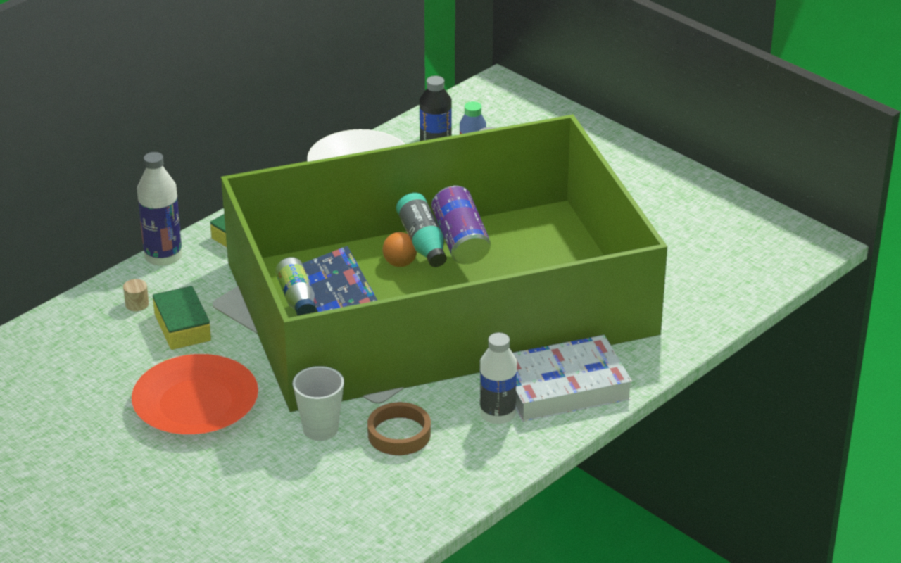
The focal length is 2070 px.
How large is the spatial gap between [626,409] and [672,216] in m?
0.521

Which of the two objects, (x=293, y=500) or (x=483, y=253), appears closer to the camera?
(x=293, y=500)

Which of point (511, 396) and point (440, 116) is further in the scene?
point (440, 116)

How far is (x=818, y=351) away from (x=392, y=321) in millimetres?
931

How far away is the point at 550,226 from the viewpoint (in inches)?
136.61

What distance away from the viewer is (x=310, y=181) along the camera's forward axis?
3.340 metres

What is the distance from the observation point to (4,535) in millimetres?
2871

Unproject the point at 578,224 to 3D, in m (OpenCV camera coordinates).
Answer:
(0.216, -0.097, 3.475)

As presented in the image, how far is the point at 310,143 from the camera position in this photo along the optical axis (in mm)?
3946

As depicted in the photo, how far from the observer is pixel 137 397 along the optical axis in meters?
3.084

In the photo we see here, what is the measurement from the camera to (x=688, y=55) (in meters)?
3.535

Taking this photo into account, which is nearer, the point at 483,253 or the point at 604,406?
the point at 604,406

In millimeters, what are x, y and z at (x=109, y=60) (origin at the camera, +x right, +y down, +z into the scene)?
(-574, -372, 3479)

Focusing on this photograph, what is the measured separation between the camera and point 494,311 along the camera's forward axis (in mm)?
3099

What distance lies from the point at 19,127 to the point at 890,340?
2.128m

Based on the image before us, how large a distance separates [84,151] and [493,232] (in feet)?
2.339

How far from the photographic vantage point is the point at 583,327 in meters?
3.175
